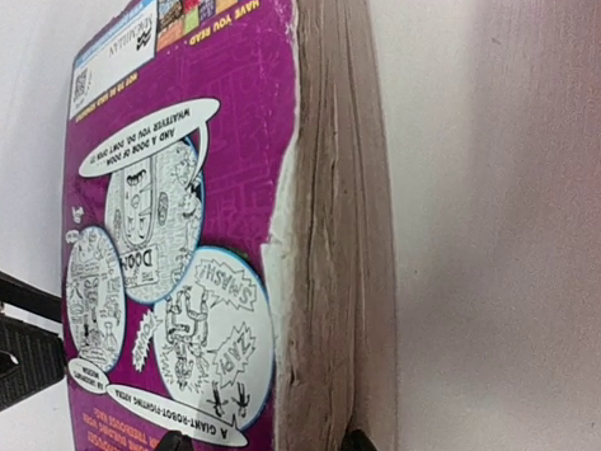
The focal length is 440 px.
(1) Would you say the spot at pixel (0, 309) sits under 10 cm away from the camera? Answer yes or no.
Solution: No.
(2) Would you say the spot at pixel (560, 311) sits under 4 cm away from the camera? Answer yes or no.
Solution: No.
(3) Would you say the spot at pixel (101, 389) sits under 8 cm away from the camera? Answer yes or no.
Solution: No.
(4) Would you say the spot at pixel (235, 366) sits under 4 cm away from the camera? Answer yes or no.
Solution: No.
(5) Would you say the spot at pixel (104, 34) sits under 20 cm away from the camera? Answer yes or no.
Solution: Yes.
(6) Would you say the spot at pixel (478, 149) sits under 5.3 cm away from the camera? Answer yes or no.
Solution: No.
